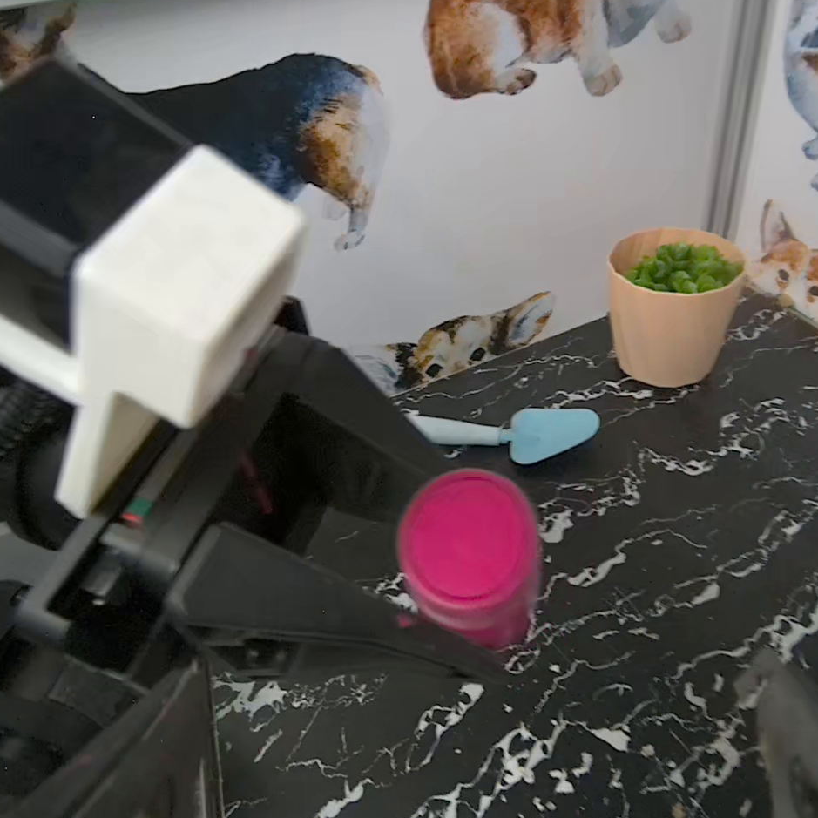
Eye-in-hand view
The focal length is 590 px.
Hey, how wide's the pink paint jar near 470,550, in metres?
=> 0.029 m.
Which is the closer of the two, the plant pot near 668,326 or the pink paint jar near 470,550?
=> The pink paint jar.
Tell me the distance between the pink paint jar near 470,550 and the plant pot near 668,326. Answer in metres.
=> 0.477 m.
